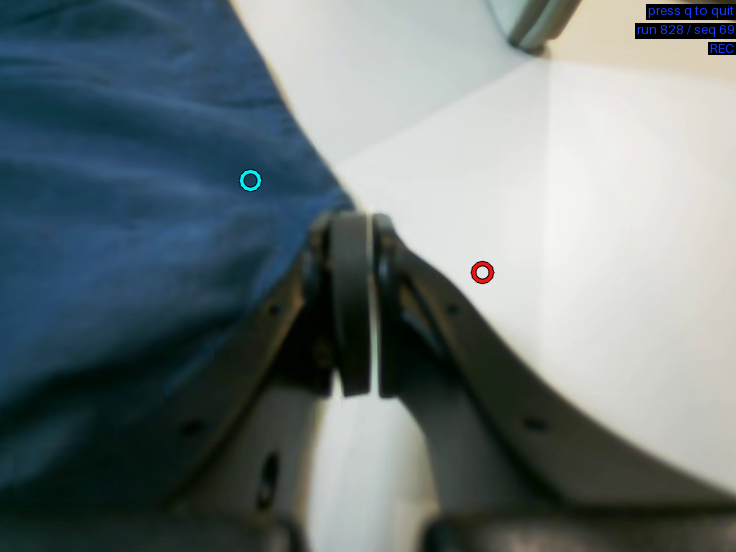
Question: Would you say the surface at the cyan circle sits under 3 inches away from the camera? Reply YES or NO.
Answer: NO.

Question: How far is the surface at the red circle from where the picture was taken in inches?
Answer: The camera is 6.6 inches from the surface at the red circle.

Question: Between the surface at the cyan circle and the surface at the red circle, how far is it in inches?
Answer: 3.6 inches

